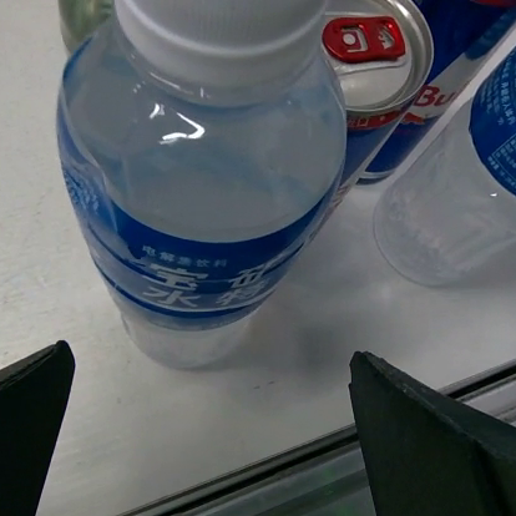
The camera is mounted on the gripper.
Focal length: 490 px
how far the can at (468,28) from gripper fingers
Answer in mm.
152 millimetres
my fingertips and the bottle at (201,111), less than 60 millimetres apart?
no
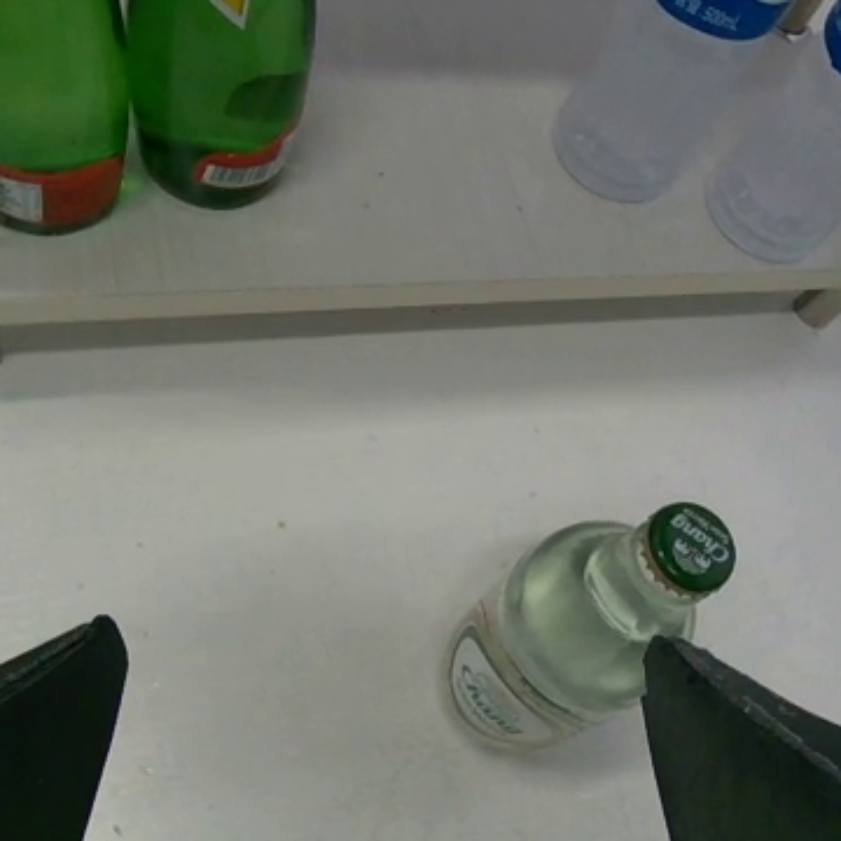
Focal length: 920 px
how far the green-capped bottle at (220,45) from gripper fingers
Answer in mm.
254 millimetres
